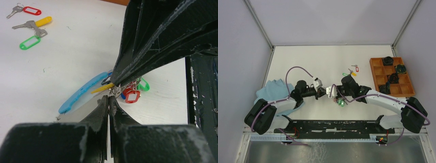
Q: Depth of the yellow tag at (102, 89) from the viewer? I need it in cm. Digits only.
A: 16.3
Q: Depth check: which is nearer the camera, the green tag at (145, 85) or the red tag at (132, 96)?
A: red tag
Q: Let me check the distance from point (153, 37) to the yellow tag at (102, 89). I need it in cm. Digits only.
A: 9.5
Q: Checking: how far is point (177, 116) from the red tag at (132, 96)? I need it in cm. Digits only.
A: 11.1
